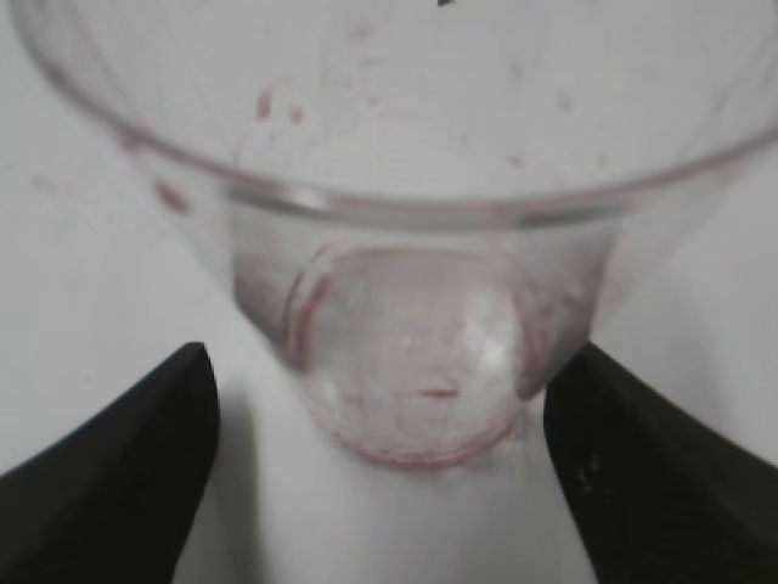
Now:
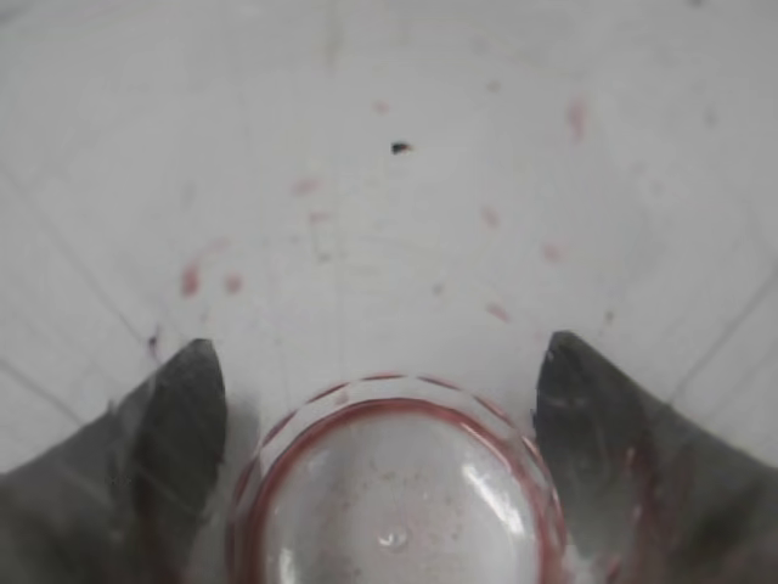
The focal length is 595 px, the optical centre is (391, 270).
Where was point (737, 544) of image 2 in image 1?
on the gripper
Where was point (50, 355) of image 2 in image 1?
[149, 188]
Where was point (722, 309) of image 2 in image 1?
[691, 164]
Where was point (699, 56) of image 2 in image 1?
out of view
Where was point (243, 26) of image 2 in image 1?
out of view
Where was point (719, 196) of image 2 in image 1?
[703, 73]
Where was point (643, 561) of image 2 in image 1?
on the gripper
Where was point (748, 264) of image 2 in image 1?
[718, 129]
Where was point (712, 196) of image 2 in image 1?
[697, 73]
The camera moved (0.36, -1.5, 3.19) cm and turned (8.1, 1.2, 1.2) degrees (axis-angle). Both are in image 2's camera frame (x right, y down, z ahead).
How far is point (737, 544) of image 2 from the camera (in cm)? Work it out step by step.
Same point in image 1: it moves with the camera, so can't triangulate
Depth by eye ≈ 6.3 cm
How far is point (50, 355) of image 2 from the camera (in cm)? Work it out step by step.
Same point in image 1: (149, 188)
Lens distortion: small
Corrected for the turn = (149, 188) rotated by (-8.1, -1.2, -1.2) degrees = (136, 277)
Parallax in x = 136 - 50 = 86 px
Pixels from centre = 136 - 391 = -255 px
Depth = (focal length * move right - pixels from centre * move ahead) / parallax = (595 * 0.36 - (-255) * 3.19) / 86 = (214.2 - (-813.45)) / 86 = 1027.65 / 86 = 11.9 cm
